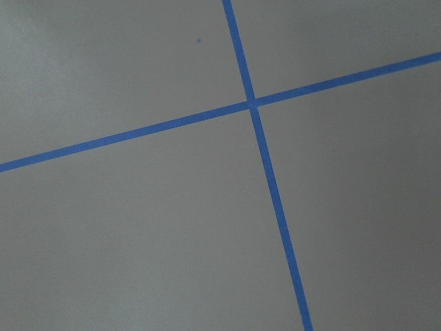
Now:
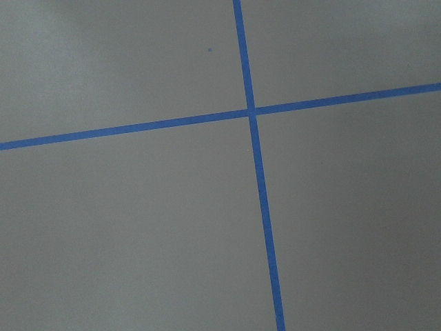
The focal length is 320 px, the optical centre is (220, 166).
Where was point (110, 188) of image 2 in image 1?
[111, 203]
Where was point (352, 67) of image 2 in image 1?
[356, 42]
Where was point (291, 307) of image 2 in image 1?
[316, 304]
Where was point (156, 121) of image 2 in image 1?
[151, 125]
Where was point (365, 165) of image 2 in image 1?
[380, 148]
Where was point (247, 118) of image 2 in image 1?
[248, 111]
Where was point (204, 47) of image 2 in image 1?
[192, 38]
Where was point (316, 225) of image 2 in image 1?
[334, 217]
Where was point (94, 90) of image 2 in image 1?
[78, 99]
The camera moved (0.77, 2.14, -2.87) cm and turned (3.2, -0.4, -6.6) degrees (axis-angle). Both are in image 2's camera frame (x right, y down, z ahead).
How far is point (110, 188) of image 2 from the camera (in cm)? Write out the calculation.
In image 1: (111, 203)
Lens distortion: small
Corrected for the turn = (111, 203) rotated by (-3.2, 0.4, 6.6) degrees = (108, 208)
Disparity in y = 208 − 188 = 20 px
Pixels from centre = 208 − 166 = 42 px
Depth = (focal length × move down − pixels from centre × move ahead) ÷ disparity = (320 × 2.14 − 42 × (-2.87)) ÷ 20 = (684.8 − (-120.54)) ÷ 20 = 805.34 ÷ 20 = 40.3 cm
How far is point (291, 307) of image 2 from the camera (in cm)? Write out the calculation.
In image 1: (316, 304)
Lens distortion: small
Corrected for the turn = (316, 304) rotated by (-3.2, 0.4, 6.6) degrees = (303, 337)
Disparity in y = 337 − 307 = 30 px
Pixels from centre = 337 − 166 = 171 px
Depth = (focal length × move down − pixels from centre × move ahead) ÷ disparity = (320 × 2.14 − 171 × (-2.87)) ÷ 30 = (684.8 − (-490.77)) ÷ 30 = 1175.57 ÷ 30 = 39.2 cm
